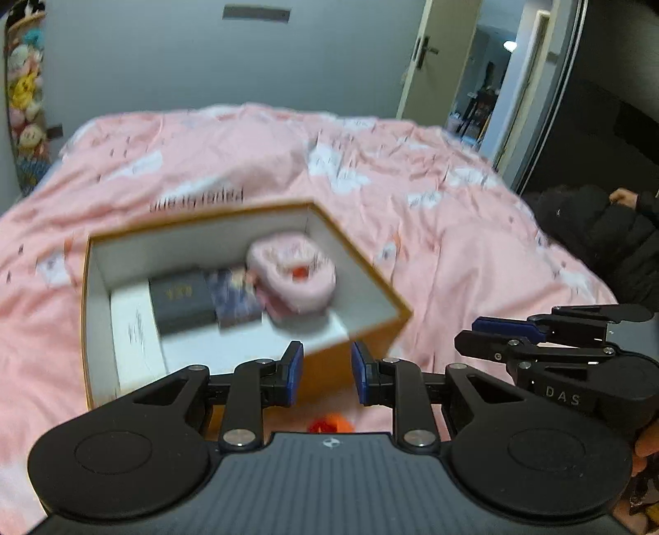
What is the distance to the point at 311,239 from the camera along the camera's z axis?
42.8cm

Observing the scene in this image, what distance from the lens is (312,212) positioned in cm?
41.3

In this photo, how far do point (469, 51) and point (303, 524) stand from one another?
2787 mm

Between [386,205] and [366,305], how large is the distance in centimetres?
32.7

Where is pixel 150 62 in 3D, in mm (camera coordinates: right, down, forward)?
(-1069, -1247, 1247)

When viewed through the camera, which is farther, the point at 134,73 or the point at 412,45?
the point at 412,45

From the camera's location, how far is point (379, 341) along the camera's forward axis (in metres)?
0.29

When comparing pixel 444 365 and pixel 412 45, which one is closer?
pixel 444 365

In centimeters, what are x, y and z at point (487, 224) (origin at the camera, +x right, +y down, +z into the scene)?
(24.6, -7.7, 43.5)

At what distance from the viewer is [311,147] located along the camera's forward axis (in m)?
0.68

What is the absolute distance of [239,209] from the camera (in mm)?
355

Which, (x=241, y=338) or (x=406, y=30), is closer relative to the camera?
(x=241, y=338)

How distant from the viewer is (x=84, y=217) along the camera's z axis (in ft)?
1.23

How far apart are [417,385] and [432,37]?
2232mm

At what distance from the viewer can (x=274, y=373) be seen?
0.10m

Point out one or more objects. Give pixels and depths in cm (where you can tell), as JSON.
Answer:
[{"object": "door", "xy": [428, 61], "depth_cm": 164.2}, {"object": "dark padded jacket", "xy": [597, 238]}, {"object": "picture card", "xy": [237, 296], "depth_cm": 36.7}, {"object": "pink pouch", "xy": [297, 292], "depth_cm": 35.0}, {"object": "black box", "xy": [181, 300], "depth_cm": 32.9}, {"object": "white box", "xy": [132, 329], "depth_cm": 28.5}]

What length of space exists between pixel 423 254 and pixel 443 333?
0.16 metres

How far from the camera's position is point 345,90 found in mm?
1742
